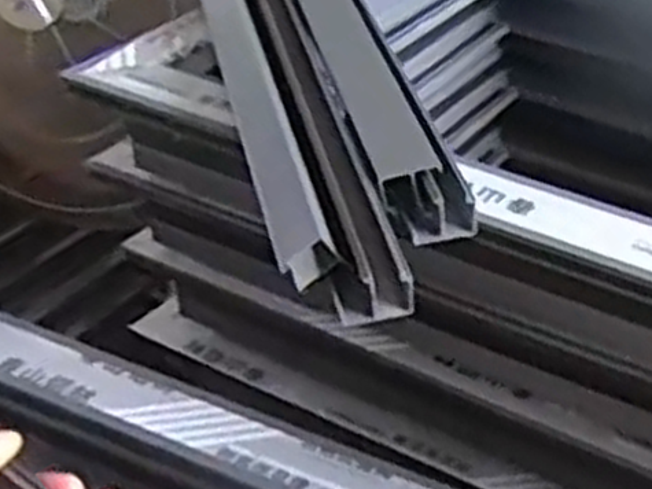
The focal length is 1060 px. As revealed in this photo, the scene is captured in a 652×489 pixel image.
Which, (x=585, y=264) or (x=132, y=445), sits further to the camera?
(x=132, y=445)

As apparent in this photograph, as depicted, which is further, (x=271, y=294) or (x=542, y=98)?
(x=542, y=98)

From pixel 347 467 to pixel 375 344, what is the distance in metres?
0.116

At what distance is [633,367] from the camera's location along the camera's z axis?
1.950 feet

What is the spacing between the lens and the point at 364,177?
0.557 metres

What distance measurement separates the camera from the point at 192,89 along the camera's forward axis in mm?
688

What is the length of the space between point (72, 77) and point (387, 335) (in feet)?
0.835

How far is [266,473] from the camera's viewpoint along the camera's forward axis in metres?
0.641

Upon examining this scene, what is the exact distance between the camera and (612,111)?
1113 millimetres

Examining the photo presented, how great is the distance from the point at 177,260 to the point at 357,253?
34.1 cm

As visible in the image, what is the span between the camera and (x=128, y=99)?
2.251 feet

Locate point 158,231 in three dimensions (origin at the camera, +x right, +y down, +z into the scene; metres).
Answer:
(-0.115, -0.009, 0.812)

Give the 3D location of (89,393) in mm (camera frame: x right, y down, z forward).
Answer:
(-141, 93, 712)

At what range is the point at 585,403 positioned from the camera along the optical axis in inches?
25.04

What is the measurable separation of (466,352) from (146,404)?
0.199 m

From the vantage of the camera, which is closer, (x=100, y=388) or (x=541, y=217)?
(x=541, y=217)

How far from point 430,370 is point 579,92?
0.509m

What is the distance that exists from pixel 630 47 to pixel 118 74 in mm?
582

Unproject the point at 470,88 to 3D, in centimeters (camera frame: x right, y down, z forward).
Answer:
(14.9, -15.9, 107.8)

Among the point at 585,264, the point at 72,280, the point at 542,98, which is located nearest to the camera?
the point at 585,264

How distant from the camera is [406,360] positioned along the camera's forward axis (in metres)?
0.716

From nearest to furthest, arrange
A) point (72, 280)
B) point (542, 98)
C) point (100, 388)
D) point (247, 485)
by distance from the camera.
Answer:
point (247, 485) → point (100, 388) → point (542, 98) → point (72, 280)

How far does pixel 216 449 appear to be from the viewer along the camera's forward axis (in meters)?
0.658
